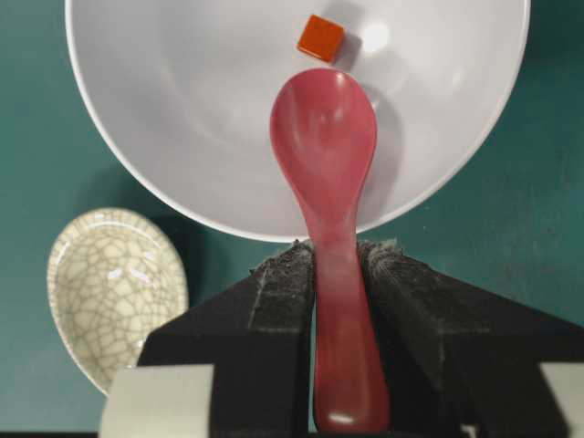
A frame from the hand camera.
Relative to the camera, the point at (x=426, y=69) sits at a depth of 9.0 inches.
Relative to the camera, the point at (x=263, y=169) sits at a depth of 9.1 inches.
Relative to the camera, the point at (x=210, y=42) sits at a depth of 9.5 inches.
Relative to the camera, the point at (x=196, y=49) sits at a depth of 9.4 inches.
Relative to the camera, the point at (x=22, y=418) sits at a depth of 11.8 inches.
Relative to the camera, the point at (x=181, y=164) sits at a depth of 8.6 inches.
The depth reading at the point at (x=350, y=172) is 7.0 inches.
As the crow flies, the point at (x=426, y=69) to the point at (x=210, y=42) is 3.4 inches.
